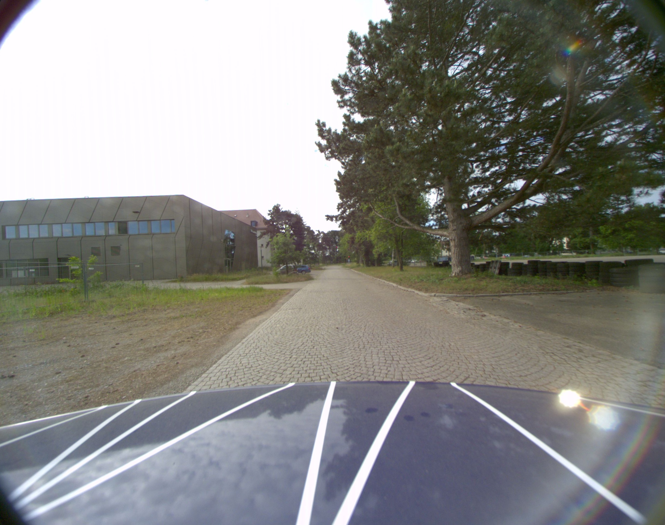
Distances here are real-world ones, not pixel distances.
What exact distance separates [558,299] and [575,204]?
344cm

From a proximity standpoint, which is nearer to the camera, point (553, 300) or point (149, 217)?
point (553, 300)

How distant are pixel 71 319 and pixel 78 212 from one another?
29316 millimetres

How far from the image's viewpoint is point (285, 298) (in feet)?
38.0

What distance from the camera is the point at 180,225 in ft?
89.8

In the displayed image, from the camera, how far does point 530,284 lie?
35.8ft

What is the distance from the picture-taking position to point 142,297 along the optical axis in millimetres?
12965

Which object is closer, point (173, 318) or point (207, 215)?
point (173, 318)

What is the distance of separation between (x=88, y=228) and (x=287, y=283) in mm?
27176

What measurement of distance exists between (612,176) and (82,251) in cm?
4187

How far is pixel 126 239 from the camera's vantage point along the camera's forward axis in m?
27.4

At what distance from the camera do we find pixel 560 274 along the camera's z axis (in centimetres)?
1276

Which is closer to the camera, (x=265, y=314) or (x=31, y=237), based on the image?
(x=265, y=314)

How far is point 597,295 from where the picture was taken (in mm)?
8874

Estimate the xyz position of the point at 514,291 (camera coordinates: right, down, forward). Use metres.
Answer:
(7.19, 1.06, 9.29)

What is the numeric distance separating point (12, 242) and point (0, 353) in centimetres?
3799

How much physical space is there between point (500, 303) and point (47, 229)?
1901 inches

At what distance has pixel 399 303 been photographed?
9.11 metres

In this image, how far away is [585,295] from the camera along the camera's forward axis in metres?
8.76

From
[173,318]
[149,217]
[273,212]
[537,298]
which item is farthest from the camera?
[273,212]

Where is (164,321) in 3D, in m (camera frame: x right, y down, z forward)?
(-5.25, 1.75, 7.24)

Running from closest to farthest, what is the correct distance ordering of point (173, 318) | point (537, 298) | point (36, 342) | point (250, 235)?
point (36, 342) → point (173, 318) → point (537, 298) → point (250, 235)

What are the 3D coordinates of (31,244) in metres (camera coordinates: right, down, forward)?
(-35.31, -2.39, 27.31)
